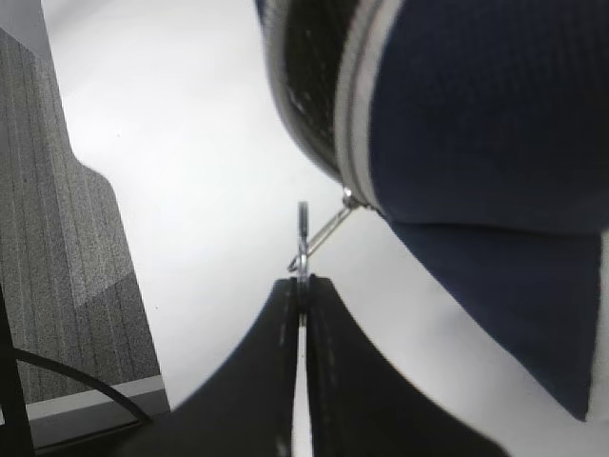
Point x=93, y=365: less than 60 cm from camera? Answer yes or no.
no
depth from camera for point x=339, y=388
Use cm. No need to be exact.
Point x=339, y=388 sits about 7 cm away.
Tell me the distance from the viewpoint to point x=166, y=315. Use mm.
It's 272 mm away.
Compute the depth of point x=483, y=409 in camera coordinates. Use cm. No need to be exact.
That's 20 cm.
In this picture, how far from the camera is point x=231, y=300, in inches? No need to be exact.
Depth: 10 in.
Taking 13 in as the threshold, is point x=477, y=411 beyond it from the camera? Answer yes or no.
no
